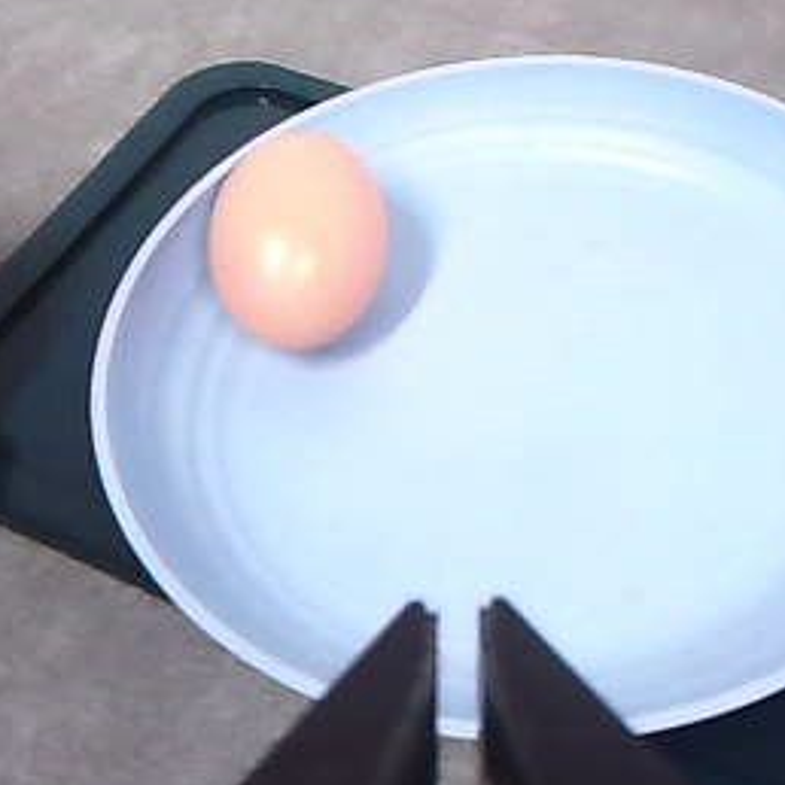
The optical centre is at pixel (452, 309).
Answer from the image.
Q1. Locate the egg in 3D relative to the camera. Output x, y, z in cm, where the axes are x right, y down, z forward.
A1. (-3.5, -2.3, 31.7)

